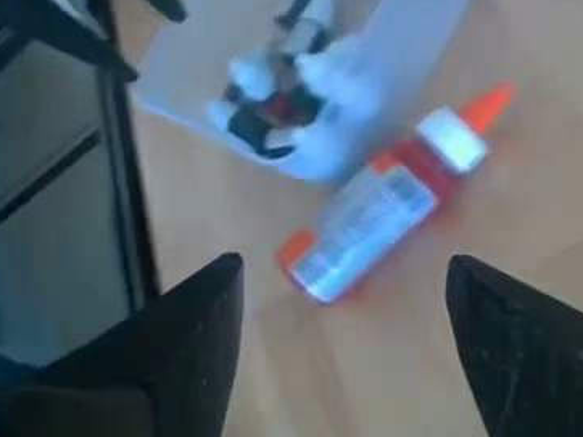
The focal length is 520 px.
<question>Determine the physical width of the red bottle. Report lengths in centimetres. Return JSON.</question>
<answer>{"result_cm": 3.0}</answer>
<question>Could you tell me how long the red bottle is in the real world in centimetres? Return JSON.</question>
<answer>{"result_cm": 11.7}</answer>
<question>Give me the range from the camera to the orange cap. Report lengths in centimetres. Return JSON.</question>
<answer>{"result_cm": 20.8}</answer>
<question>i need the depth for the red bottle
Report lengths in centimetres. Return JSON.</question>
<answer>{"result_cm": 20.5}</answer>
